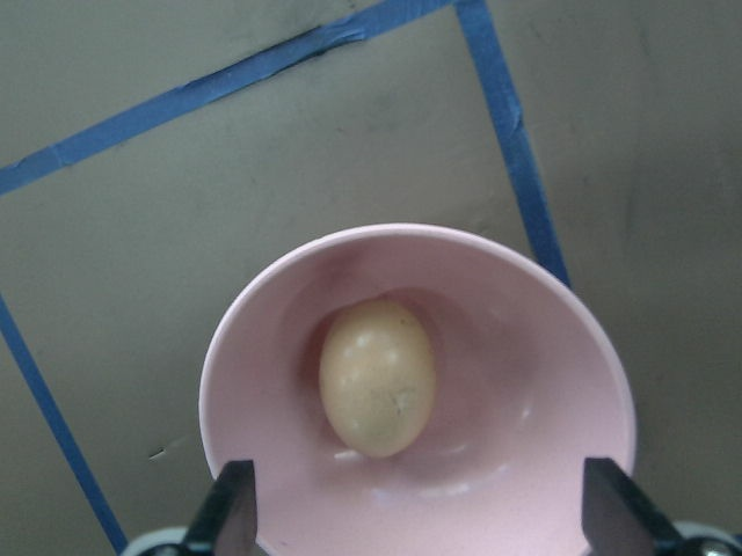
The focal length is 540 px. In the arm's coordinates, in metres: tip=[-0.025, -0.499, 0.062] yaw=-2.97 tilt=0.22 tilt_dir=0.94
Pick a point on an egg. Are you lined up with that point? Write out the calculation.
Egg: pixel (377, 365)
Going straight down, the gripper lands at: (422, 420)
Gap right in the image ~ -0.016 m
Gap up in the image ~ 0.020 m
Image right, in the arm's axes = (cos(yaw), sin(yaw)) = (cos(-2.97), sin(-2.97)) = (-0.985, -0.171)
Image up, in the arm's axes = (-sin(yaw), cos(yaw)) = (0.171, -0.985)
Move = gap right * image right + gap up * image up = -0.016 * (-0.985, -0.171) + 0.020 * (0.171, -0.985) = (0.019, -0.017) m
Target = tip + move = (-0.025, -0.499) + (0.019, -0.017) = (-0.006, -0.516) m
Distance to move = sqrt(0.019**2 + (-0.017)**2) = 0.025 m
Lined up (within 0.02 m)? 0.025 >= 0.02, so no
